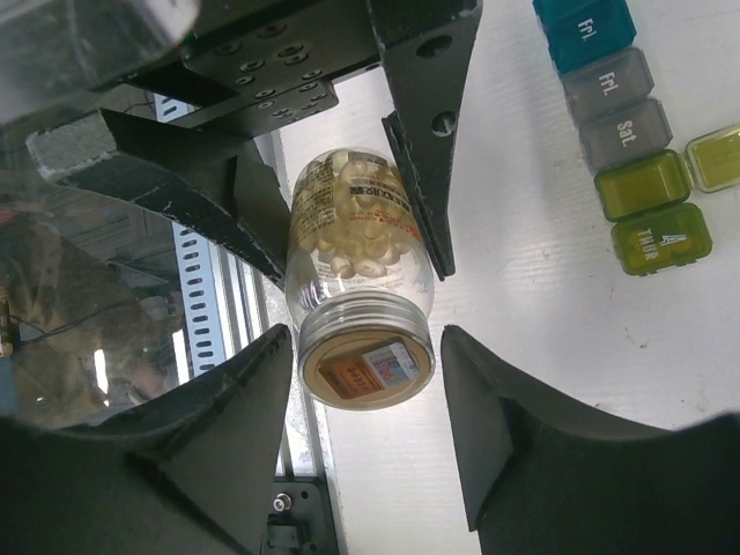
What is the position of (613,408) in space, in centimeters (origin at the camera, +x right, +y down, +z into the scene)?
(14.0, 7.4, 25.9)

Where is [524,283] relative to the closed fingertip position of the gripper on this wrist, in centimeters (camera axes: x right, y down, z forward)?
(9.6, -1.6, 12.8)

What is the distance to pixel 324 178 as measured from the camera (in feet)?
0.54

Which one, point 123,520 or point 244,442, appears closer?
point 123,520

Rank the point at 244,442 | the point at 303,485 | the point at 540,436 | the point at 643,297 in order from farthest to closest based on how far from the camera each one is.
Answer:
the point at 303,485 > the point at 643,297 > the point at 244,442 > the point at 540,436

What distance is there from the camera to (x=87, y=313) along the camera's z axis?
0.45 meters

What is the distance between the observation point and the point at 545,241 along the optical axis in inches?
10.69

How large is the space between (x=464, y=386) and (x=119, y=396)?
0.42 meters

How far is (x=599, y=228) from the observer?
0.851 feet

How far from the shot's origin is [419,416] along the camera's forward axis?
0.31 metres

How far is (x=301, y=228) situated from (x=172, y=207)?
42mm

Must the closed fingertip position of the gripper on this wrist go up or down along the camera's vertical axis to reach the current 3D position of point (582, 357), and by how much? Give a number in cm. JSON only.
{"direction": "down", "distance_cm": 2.8}

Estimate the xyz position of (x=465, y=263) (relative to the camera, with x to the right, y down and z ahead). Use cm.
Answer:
(6.1, -1.1, 29.2)

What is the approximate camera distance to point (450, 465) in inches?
11.78

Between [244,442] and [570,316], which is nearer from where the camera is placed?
[244,442]

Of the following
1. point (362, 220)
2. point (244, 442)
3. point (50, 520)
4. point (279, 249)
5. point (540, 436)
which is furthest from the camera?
point (279, 249)

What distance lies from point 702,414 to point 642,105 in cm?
16.8

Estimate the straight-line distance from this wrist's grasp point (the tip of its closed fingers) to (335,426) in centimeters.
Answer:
20.7

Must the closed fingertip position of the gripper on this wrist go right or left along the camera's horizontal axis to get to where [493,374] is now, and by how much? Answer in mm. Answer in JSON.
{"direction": "right", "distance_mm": 28}

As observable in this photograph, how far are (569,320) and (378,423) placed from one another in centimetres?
14.7

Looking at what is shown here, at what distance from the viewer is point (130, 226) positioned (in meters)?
0.42

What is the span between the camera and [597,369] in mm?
262

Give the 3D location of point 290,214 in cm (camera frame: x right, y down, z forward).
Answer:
(-3.4, -2.8, 18.8)

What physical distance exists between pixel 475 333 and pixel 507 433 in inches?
8.46

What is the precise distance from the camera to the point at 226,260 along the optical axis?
0.38 meters

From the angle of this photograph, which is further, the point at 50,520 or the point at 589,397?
the point at 589,397

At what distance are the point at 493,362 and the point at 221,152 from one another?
0.351 ft
